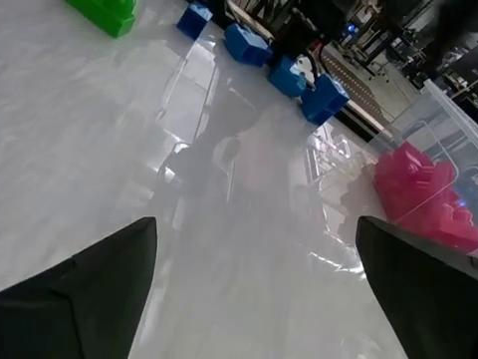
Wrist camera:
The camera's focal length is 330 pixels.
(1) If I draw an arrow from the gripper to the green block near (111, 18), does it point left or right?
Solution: Left.
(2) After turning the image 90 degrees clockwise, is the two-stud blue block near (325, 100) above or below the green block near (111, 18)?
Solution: Below.
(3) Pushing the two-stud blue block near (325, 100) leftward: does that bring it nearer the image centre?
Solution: Yes.
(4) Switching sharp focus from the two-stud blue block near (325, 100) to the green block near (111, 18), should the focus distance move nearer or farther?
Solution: Nearer.
